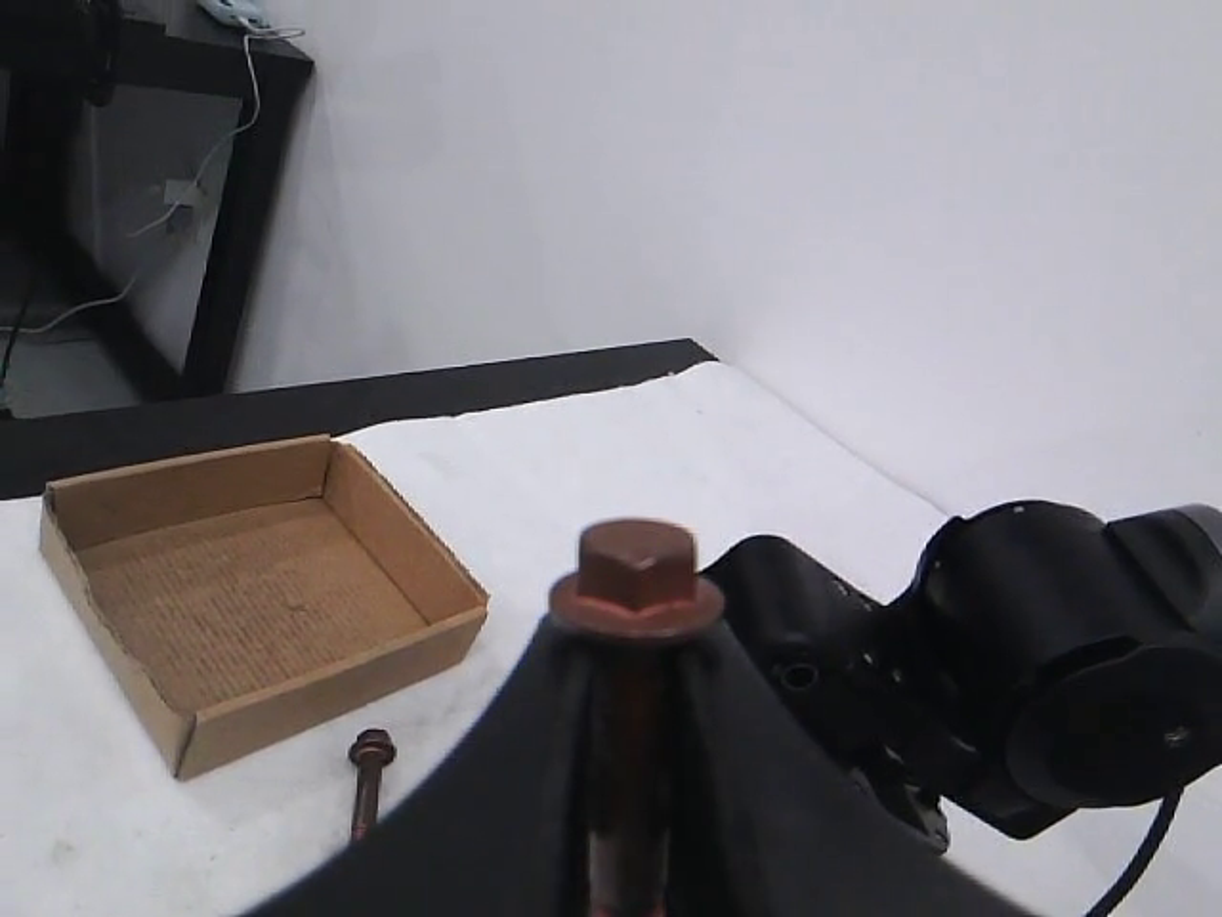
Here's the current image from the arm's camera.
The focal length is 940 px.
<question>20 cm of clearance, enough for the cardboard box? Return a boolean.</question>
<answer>true</answer>
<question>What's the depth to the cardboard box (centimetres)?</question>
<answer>49.1</answer>
